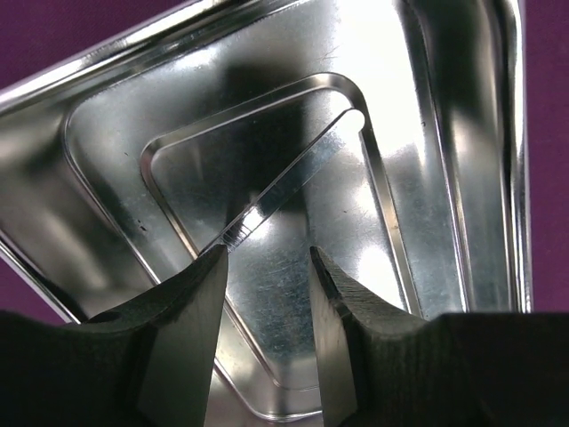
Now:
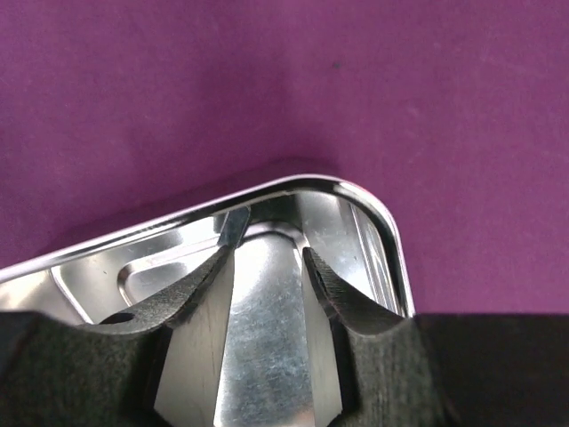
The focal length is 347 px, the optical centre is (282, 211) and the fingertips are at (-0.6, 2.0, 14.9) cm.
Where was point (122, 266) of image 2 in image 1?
[144, 143]
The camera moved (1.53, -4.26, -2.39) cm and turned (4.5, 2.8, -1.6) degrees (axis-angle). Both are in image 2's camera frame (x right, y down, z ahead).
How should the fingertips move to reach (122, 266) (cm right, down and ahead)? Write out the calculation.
Match in image 1: (144, 143)
Lens distortion: small
Without the rotation = (144, 143) rotated by (-4.5, -2.8, 1.6) degrees = (127, 166)
Shift in y = 166 − 266 = -100 px
Pixels from centre = 166 − 211 = -45 px
Depth = (focal length × move down − pixels from centre × move ahead) ÷ shift = (347 × (-4.26) − (-45) × (-2.39)) ÷ (-100) = (-1478.22 − 107.55) ÷ (-100) = -1585.77 ÷ (-100) = 15.9 cm
Right of the camera = (x − centre x) × depth ÷ focal length = (122 − 282) × 15.9 ÷ 347 = -7.3 cm
Down from the camera = (y − centre y) × depth ÷ focal length = (266 − 211) × 15.9 ÷ 347 = 2.5 cm
From the fingertips = (right, down, depth) − fingertips = (-7.3, 2.5, 15.9) − (-0.6, 2.0, 14.9) = (-6.7, 0.5, 1.0) cm
Between the fingers? no
